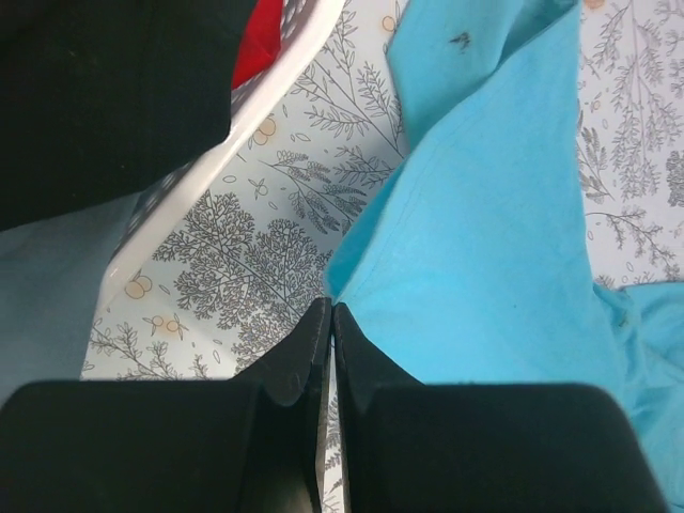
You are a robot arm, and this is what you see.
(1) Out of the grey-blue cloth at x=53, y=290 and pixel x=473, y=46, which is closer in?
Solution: the grey-blue cloth at x=53, y=290
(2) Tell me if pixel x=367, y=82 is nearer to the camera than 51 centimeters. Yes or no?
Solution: yes
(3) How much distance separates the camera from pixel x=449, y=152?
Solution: 26.0 centimeters
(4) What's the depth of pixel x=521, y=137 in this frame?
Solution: 27.9 centimeters
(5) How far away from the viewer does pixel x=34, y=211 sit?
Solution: 13.1 centimeters
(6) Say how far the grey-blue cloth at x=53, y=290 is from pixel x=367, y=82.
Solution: 20.0 centimeters
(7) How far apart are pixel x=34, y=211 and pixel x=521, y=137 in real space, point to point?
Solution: 27.3 centimeters
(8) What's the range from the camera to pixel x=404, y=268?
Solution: 24.1 centimeters
